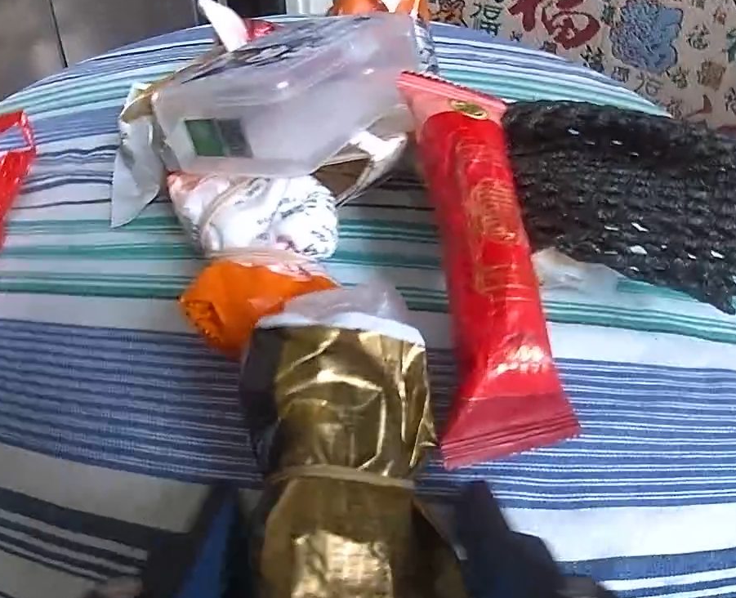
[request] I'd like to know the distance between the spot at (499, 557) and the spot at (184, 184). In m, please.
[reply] 0.154
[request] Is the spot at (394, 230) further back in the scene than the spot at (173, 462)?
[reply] yes
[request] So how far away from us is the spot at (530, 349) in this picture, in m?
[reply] 0.124
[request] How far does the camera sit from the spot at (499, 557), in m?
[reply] 0.084
